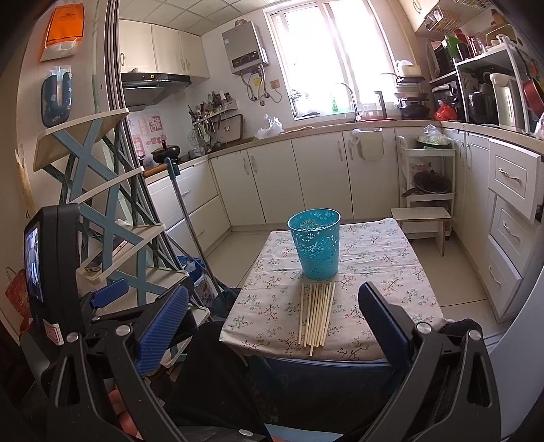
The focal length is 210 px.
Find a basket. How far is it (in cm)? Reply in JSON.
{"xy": [318, 238], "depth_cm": 47.8}
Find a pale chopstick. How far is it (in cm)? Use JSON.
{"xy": [301, 313], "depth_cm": 44.5}
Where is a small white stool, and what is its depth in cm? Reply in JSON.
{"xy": [403, 215], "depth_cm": 104.0}
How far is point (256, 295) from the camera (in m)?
0.540
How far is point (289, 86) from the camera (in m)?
1.683
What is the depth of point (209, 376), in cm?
33.1
